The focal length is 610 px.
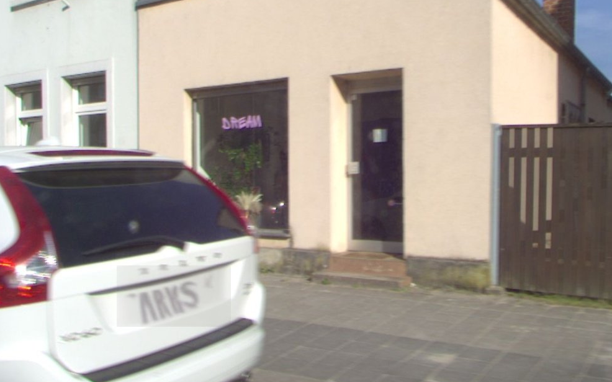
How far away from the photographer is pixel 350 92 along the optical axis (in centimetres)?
791

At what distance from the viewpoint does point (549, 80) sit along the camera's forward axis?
894 cm

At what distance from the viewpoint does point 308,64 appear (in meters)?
7.82

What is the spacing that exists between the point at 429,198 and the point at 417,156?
49 centimetres

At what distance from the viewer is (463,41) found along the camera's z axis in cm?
668

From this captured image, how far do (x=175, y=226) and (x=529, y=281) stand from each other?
15.1 feet

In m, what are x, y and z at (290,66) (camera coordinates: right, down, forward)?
(-0.21, -1.57, 7.99)

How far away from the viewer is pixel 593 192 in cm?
602

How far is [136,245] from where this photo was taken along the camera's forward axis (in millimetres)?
2682

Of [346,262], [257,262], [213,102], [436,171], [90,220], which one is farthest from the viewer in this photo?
[213,102]

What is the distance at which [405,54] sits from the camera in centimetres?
707

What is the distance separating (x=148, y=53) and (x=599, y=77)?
347 inches

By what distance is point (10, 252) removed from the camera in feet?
7.90

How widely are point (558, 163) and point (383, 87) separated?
241 cm

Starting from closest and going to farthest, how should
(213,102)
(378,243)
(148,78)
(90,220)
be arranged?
(90,220) < (378,243) < (148,78) < (213,102)

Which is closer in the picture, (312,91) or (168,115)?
(312,91)

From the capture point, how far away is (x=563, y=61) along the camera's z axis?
32.2 ft

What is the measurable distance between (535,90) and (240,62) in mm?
4050

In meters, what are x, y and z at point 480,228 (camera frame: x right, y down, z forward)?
(1.91, 0.39, 6.64)

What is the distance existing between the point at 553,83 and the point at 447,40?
130 inches

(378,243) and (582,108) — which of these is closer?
(378,243)

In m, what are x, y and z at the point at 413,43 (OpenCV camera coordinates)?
(1.24, -1.65, 7.01)

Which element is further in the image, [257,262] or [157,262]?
[257,262]
